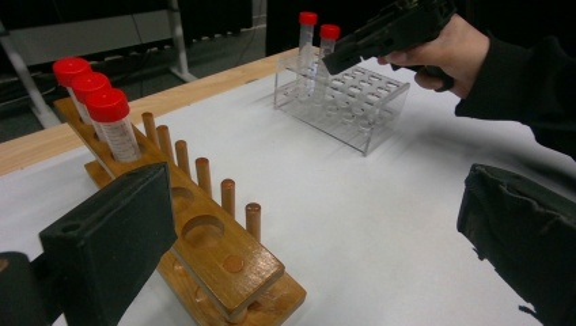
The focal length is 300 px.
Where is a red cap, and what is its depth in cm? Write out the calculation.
Pixel: (68, 67)
Edges: (56, 78), (83, 58)
Size in pixels = √((83 − 56)² + (78 − 58)²) = 34 px
Real size ≈ 2.2 cm
Depth = focal length × real size ÷ size in pixels = 300 × 2.2 ÷ 34 = 19.4 cm
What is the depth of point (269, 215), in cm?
28.1
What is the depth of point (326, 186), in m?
0.317
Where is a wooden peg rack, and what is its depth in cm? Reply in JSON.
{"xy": [231, 283], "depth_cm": 13.8}
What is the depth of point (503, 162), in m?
0.371
